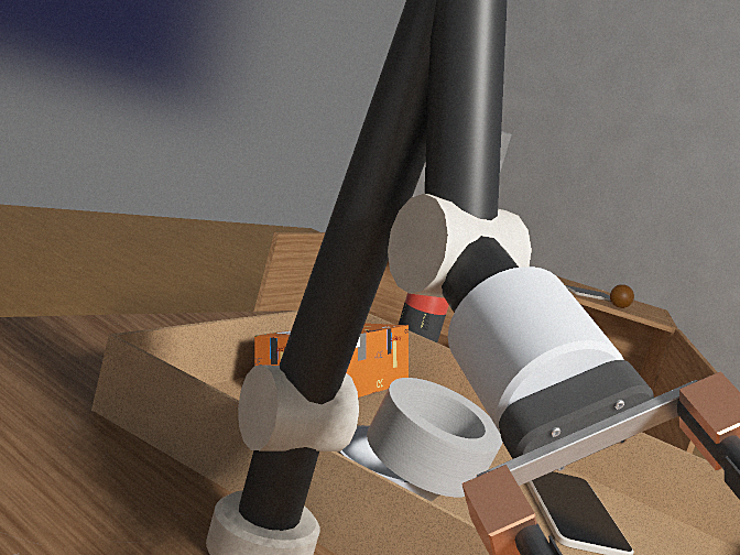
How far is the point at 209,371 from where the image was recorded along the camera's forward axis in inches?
39.06

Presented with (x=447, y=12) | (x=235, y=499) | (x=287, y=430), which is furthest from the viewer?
(x=235, y=499)

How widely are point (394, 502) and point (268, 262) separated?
1638 millimetres

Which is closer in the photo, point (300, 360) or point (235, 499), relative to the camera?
point (300, 360)

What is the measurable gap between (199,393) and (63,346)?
27.1 centimetres

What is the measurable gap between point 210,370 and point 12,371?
0.637 ft

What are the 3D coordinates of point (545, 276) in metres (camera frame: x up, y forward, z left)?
(0.000, 0.499, -0.094)

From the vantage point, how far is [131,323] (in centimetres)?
113.2

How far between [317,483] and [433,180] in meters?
0.30

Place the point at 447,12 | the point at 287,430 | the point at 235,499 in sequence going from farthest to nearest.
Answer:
the point at 235,499 > the point at 287,430 > the point at 447,12

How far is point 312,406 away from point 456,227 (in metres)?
0.18

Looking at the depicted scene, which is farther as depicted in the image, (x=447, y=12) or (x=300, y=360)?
(x=300, y=360)

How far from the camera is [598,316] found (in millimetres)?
2830

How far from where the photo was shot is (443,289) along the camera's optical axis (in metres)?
0.55

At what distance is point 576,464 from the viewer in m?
1.04

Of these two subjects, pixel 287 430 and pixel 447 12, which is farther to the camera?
pixel 287 430

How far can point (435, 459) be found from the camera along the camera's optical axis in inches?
30.29

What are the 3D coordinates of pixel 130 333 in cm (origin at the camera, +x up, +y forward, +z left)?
(-5.1, 87.2, 22.1)

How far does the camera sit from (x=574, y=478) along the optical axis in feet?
3.27

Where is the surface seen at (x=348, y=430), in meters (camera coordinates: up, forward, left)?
(-0.109, 0.667, 0.015)

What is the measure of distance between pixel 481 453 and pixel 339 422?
0.17 meters

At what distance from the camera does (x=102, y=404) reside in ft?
2.83

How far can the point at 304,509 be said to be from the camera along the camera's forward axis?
71.6cm
